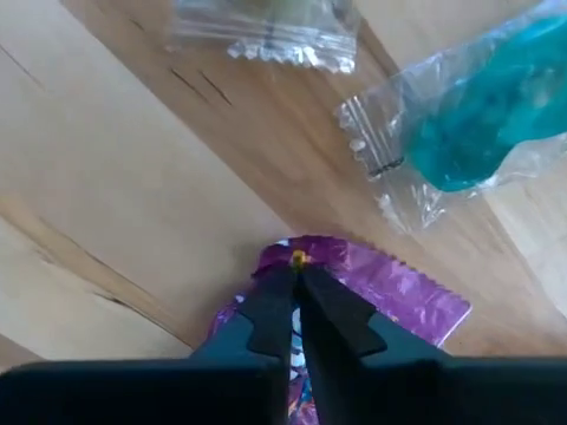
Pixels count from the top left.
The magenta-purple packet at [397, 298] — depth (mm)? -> ~110 mm.
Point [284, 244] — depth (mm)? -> ~104 mm.
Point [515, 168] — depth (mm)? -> ~102 mm.
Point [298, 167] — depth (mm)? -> ~95 mm.
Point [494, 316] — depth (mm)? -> ~128 mm.
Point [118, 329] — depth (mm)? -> ~114 mm.
